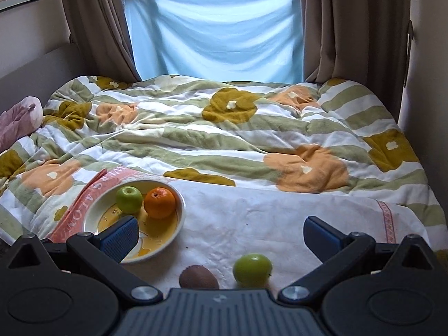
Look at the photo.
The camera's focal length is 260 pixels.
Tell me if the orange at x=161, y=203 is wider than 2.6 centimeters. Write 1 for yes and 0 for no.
1
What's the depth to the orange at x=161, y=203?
Looks like 44.4 centimeters.
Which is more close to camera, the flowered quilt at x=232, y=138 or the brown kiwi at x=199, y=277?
The brown kiwi, it seems.
